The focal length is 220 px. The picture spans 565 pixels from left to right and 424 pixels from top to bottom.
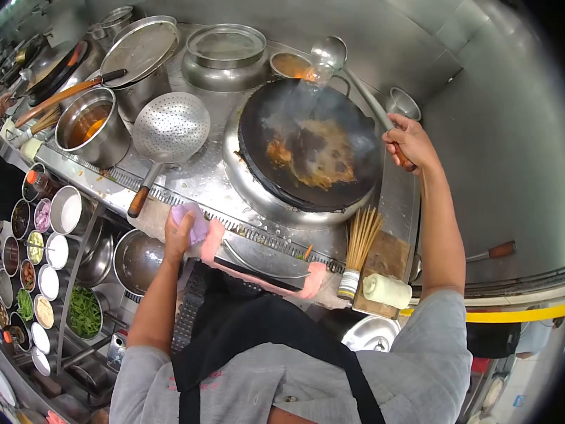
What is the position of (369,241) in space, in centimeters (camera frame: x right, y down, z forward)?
(27.1, 8.8, 63.7)

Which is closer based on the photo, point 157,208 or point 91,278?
point 157,208

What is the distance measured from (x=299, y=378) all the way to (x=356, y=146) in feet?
2.19

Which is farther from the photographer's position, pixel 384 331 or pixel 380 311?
pixel 384 331

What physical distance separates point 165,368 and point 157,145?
2.072ft

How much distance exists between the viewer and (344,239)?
0.72m

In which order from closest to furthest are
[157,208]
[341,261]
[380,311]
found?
1. [157,208]
2. [380,311]
3. [341,261]

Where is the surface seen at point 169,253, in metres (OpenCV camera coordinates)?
(-0.259, 0.095, 0.447)

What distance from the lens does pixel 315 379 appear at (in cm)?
19.3

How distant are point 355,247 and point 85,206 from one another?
869 millimetres

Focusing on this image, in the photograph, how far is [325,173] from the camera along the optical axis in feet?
2.17

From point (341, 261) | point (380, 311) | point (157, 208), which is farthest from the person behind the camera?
point (341, 261)

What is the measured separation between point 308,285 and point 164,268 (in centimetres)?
38.3

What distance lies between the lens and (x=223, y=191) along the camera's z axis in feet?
2.14

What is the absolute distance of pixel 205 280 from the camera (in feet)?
4.06

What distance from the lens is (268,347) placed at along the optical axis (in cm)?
26.9

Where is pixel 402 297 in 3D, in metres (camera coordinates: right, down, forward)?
(0.389, 0.265, 0.578)

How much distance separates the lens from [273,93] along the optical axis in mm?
603

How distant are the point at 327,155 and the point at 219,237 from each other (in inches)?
16.85

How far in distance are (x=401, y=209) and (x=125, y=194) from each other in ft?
3.08

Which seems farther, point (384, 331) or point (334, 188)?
point (384, 331)

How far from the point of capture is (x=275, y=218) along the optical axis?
65.5cm

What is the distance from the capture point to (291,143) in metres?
0.66
